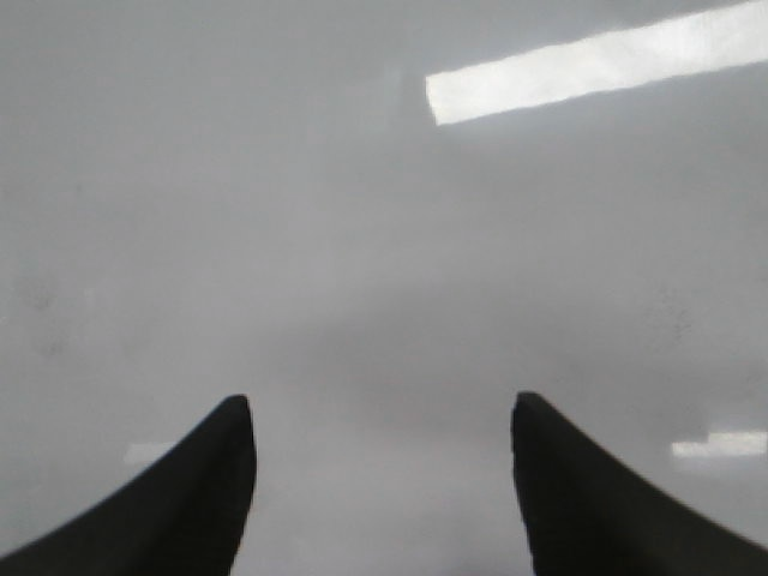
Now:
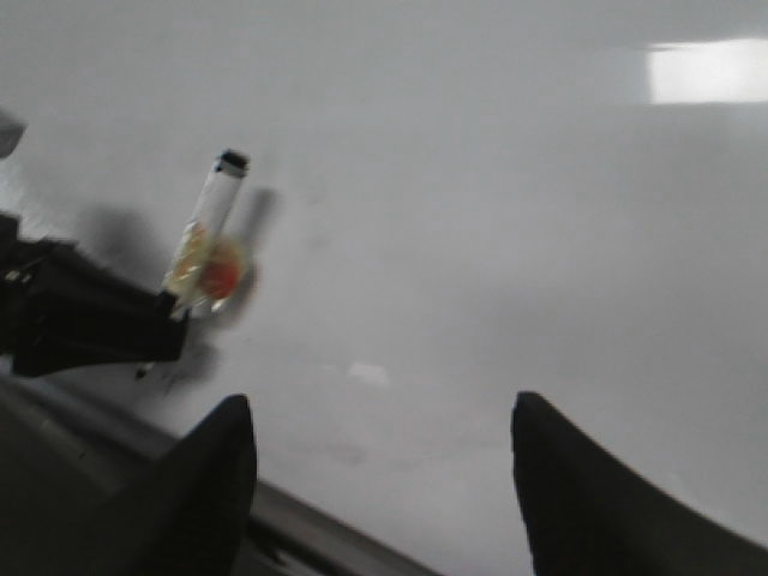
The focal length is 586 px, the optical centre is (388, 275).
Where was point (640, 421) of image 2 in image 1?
[383, 435]
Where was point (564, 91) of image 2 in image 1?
[251, 159]
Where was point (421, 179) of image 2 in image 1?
[145, 262]
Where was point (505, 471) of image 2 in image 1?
[287, 520]
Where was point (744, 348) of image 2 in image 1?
[440, 348]
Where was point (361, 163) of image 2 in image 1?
[84, 259]
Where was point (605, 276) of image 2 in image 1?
[324, 315]
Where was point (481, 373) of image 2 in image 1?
hidden
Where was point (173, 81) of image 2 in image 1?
out of view
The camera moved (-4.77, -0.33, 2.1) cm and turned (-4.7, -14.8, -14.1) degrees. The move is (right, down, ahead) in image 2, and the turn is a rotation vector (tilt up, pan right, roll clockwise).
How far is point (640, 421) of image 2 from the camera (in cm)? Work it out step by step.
In image 1: (383, 435)
Lens distortion: small
With the camera's turn undone = (383, 435) rotated by (4.7, 14.8, 14.1) degrees = (501, 400)
Shift in x = 501 - 640 = -139 px
Pixels from centre = 501 - 388 = 113 px
Depth = (focal length · move right - pixels from centre · move ahead) / shift = (586 · (-4.77) - 113 · 2.1) / (-139) = (-2795.22 - 237.3) / (-139) = -3032.52 / (-139) = 21.8 cm
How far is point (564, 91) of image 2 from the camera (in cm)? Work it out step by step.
In image 1: (251, 159)
Lens distortion: small
With the camera's turn undone = (251, 159) rotated by (4.7, 14.8, 14.1) degrees = (440, 100)
Shift in x = 440 - 564 = -124 px
Pixels from centre = 440 - 388 = 52 px
Depth = (focal length · move right - pixels from centre · move ahead) / shift = (586 · (-4.77) - 52 · 2.1) / (-124) = (-2795.22 - 109.2) / (-124) = -2904.42 / (-124) = 23.4 cm
